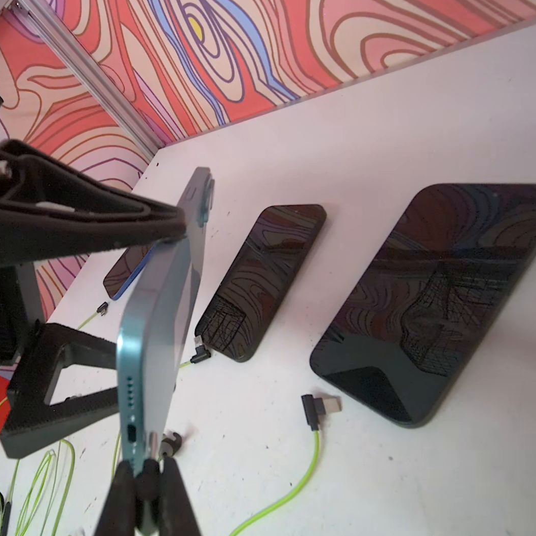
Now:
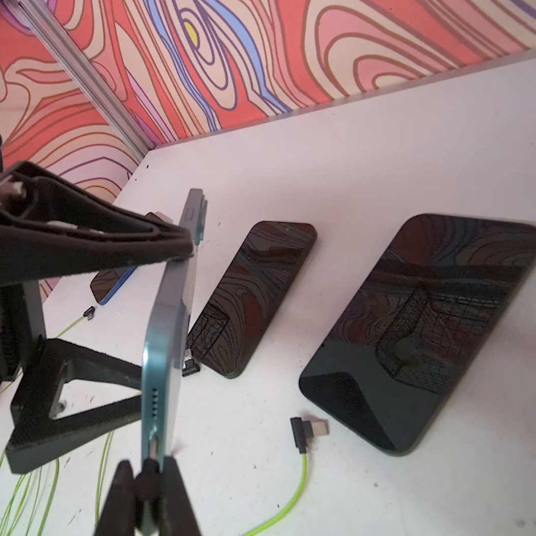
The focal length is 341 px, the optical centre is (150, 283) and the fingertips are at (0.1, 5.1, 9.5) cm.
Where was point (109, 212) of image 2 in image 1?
[98, 192]
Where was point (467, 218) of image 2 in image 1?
[479, 184]
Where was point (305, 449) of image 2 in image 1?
[317, 427]
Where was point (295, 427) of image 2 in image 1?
[306, 404]
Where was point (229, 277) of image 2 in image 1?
[243, 271]
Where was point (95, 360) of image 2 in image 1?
[92, 345]
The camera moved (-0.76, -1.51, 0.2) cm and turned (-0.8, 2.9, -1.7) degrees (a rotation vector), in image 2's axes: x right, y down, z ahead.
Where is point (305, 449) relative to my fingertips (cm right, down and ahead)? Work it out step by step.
Match in image 1: (317, 427)
Lens distortion: small
Corrected for the turn = (317, 427) rotated by (0.8, -2.9, 1.7) degrees = (291, 423)
Parallax in y = 423 − 449 = -26 px
Pixels from centre = 423 − 283 = 140 px
Depth = (focal length × move down − pixels from centre × move ahead) ÷ parallax = (341 × (-1.51) − 140 × 0.2) ÷ (-26) = (-514.91 − 28) ÷ (-26) = -542.91 ÷ (-26) = 20.9 cm
Right of the camera ≈ 9.5 cm
Down from the camera ≈ 9.5 cm
Offset = (right, down, depth) − fingertips = (9.5, 9.5, 20.9) − (0.1, 5.1, 9.5) = (9.4, 4.4, 11.4) cm
Between the fingers? no
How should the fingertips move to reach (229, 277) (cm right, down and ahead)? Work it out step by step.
Match in image 1: (243, 271)
Lens distortion: small
Corrected for the turn = (243, 271) rotated by (0.8, -2.9, 1.7) degrees = (225, 269)
Parallax in y = 269 − 277 = -8 px, too small to triangulate
Estimated depth ≈ 34.3 cm
Right of the camera = (x − centre x) × depth ÷ focal length = (229 − 150) × 34.3 ÷ 341 = 7.9 cm
Down from the camera = (y − centre y) × depth ÷ focal length = (277 − 283) × 34.3 ÷ 341 = -0.6 cm
Offset = (right, down, depth) − fingertips = (7.9, -0.6, 34.3) − (0.1, 5.1, 9.5) = (7.8, -5.7, 24.8) cm
Between the fingers? no
